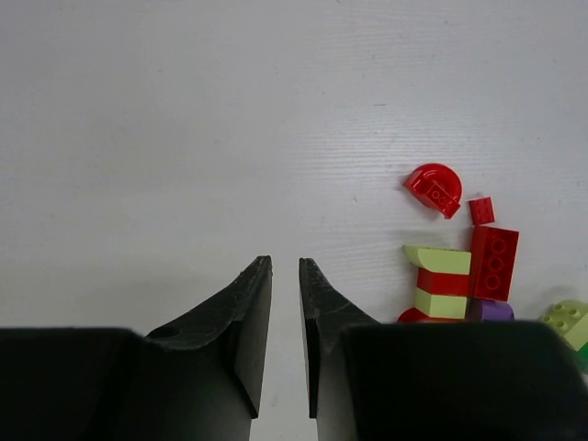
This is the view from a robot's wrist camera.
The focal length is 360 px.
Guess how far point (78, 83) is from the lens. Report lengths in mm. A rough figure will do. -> 306 mm
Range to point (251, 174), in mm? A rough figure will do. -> 318 mm
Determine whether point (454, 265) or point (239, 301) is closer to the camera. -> point (239, 301)
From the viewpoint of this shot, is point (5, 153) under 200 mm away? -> no
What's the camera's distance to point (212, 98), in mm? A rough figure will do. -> 314 mm
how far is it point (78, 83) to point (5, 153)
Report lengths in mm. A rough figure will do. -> 86 mm
